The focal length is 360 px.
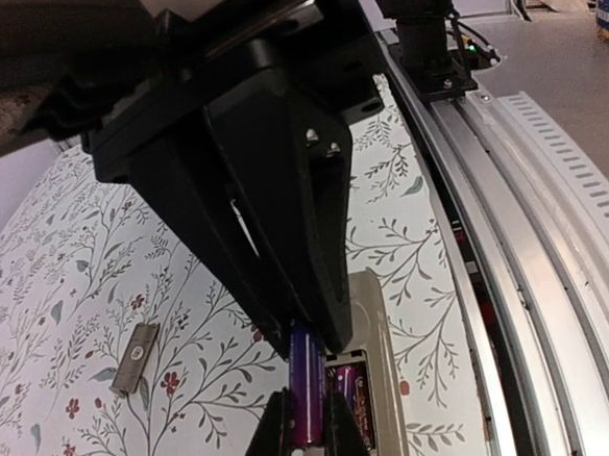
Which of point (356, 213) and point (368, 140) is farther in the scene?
point (368, 140)

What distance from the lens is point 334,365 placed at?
6.64 inches

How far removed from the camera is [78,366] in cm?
23.6

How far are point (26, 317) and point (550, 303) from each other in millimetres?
471

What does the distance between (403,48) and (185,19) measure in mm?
381

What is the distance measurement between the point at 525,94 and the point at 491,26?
26.6 cm

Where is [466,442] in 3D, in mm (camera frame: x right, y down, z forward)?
(77, 103, 137)

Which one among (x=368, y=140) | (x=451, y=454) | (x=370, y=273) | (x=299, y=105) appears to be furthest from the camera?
(x=368, y=140)

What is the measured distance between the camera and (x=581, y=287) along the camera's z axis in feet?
0.547

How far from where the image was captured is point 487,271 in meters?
0.203

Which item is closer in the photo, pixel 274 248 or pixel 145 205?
pixel 274 248

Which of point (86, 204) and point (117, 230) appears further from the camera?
point (86, 204)

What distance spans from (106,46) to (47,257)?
0.451 metres

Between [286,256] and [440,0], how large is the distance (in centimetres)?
36.2

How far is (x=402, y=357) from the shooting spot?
18.0cm

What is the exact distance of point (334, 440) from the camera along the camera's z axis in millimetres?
68

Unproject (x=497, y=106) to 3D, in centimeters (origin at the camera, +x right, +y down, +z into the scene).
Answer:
(19.6, -12.3, 31.0)

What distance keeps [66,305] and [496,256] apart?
1.229ft

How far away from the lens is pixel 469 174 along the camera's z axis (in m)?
0.264

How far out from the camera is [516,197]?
0.753ft

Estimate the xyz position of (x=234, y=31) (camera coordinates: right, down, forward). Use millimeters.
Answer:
(-19, -52, 84)

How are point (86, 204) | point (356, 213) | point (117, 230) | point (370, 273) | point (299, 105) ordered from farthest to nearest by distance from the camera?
1. point (86, 204)
2. point (117, 230)
3. point (356, 213)
4. point (370, 273)
5. point (299, 105)

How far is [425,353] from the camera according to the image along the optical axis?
0.177m
